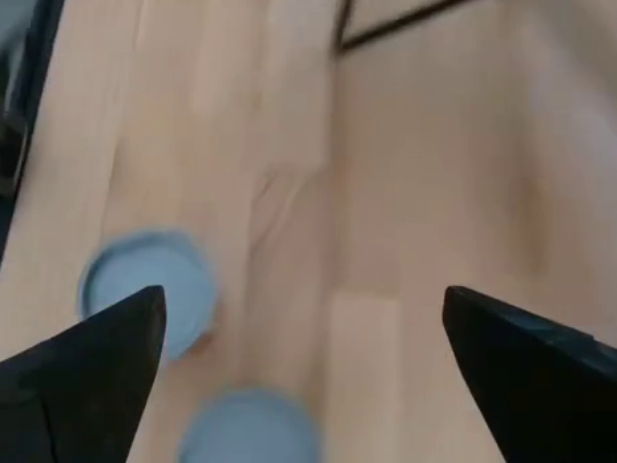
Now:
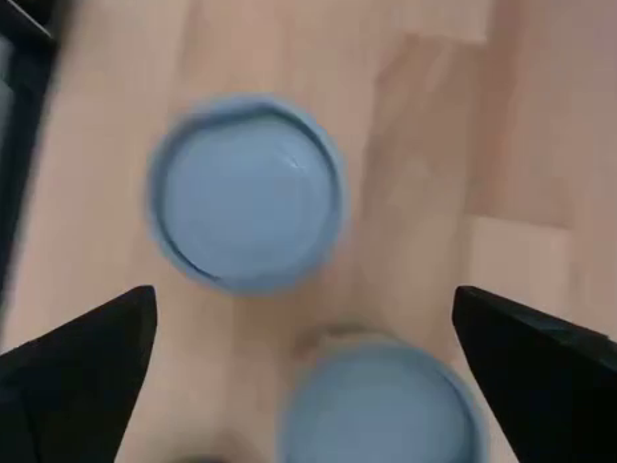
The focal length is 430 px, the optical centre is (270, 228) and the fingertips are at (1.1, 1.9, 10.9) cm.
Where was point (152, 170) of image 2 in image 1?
[82, 284]
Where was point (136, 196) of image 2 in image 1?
[75, 302]
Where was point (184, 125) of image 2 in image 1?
[105, 251]
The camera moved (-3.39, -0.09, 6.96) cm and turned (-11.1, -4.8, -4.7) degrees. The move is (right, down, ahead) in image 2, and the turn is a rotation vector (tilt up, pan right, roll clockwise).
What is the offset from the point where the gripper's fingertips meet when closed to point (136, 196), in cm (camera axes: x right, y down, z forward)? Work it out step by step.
In image 1: (75, 302)
Lens distortion: small, but the point shifts too little to triangulate reliably
Depth ≈ 19.3 cm
Right of the camera = (x − centre x) × depth / focal length = (136 − 270) × 19.3 / 430 = -6.0 cm
Down from the camera = (y − centre y) × depth / focal length = (196 − 228) × 19.3 / 430 = -1.4 cm
From the fingertips = (right, down, depth) − fingertips = (-6.0, -1.4, 19.3) − (1.1, 1.9, 10.9) = (-7.1, -3.3, 8.4) cm
Between the fingers? no
